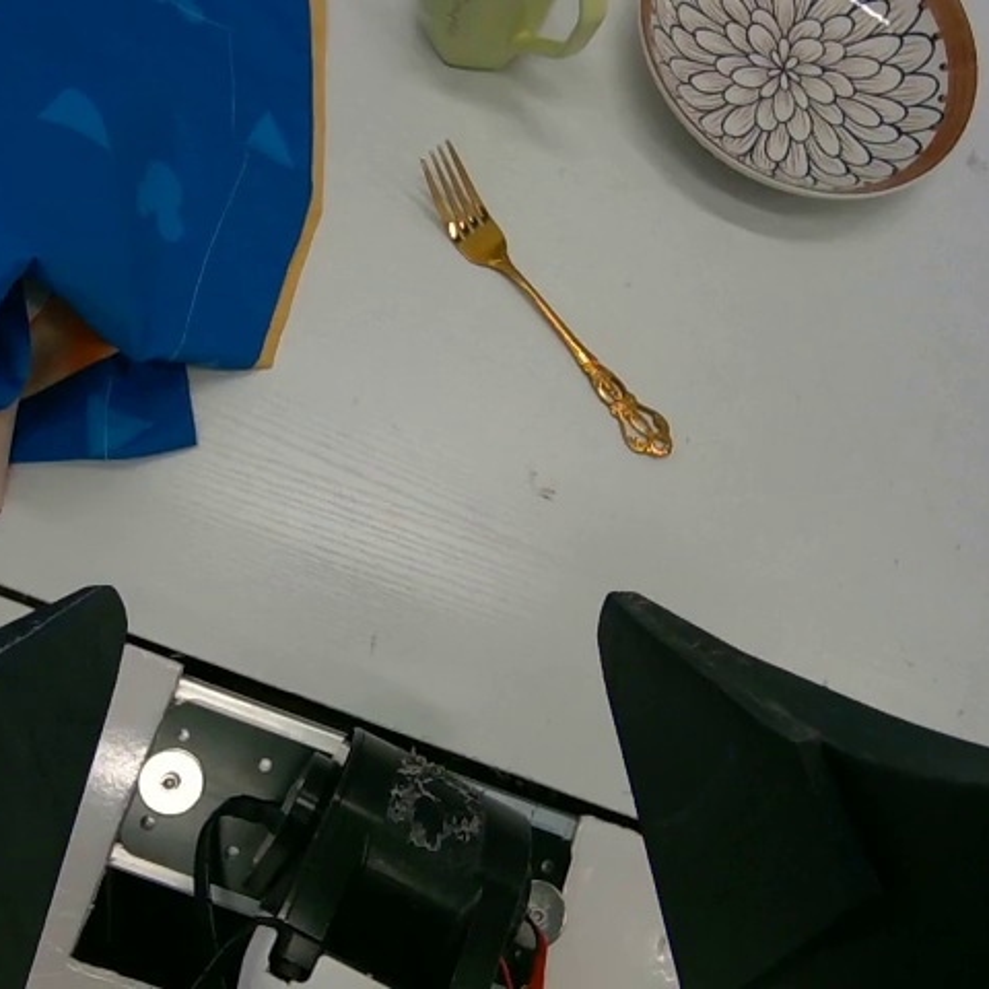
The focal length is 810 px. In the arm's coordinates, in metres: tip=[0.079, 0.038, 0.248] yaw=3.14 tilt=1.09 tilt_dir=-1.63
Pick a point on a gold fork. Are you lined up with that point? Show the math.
Gold fork: pixel (479, 237)
Where the gripper would land if lowered straight down: (322, 643)
Offset right in the picture ≈ 0.081 m
Offset up in the picture ≈ 0.217 m
Picture right, in the arm's axes = (cos(yaw), sin(yaw)) = (cos(3.14), sin(3.14)) = (-1.000, 0.002)
Picture up, in the arm's axes = (-sin(yaw), cos(yaw)) = (-0.002, -1.000)
Move = offset right * picture right + offset up * picture up = 0.081 * (-1.000, 0.002) + 0.217 * (-0.002, -1.000) = (-0.081, -0.217) m
Goal = tip + move = (0.079, 0.038) + (-0.081, -0.217) = (-0.002, -0.179) m
Length of the move = sqrt((-0.081)^2 + (-0.217)^2) = 0.232 m
Lined up (within 0.02 m)? 0.232 >= 0.02, so no
